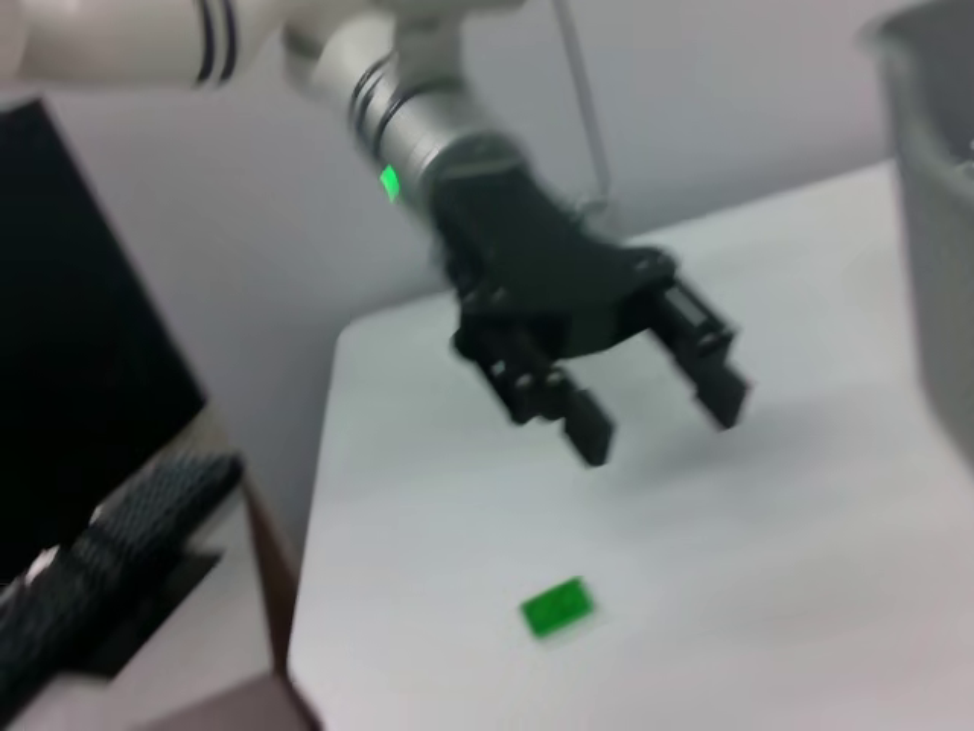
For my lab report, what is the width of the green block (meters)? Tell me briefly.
Around 0.018m across.
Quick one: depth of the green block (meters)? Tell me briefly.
Estimated at 0.412m.
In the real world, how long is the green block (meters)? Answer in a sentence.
It's about 0.032m long.
